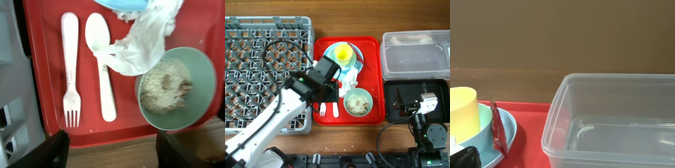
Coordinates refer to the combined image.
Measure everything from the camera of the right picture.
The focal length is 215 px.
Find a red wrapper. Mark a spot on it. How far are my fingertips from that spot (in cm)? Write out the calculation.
Where the fingertips would meet: at (582, 157), depth ≈ 9.5 cm
Red wrapper: at (498, 128), depth ≈ 31.2 cm
Forward = object depth - fingertip depth = 31.2 - 9.5 = 21.7 cm
Right of the fingertips ≈ -12.3 cm
Down from the fingertips ≈ 3.8 cm
Straight-line distance = √(forward² + right² + down²) = √(21.7² + (-12.3)² + 3.8²) = 25.2 cm
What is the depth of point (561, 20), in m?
0.564
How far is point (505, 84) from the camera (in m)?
0.549
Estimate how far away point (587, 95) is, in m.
0.373
